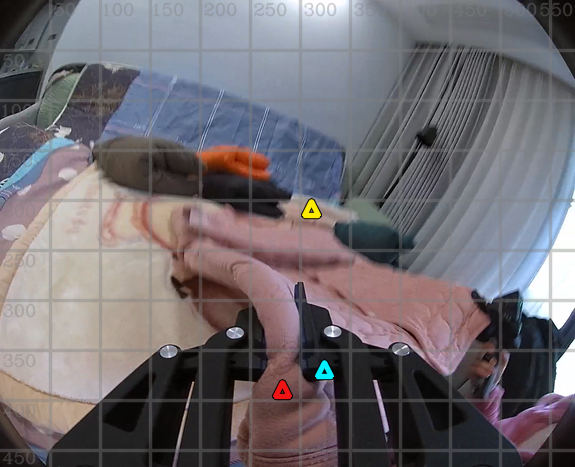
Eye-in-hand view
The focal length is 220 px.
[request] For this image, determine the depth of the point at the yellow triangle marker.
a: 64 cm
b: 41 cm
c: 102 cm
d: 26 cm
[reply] c: 102 cm
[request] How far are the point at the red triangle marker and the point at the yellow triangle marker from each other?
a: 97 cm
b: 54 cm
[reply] a: 97 cm
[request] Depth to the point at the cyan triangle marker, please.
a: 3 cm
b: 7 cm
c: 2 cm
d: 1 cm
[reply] b: 7 cm
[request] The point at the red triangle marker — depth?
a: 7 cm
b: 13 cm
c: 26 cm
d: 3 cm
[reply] a: 7 cm
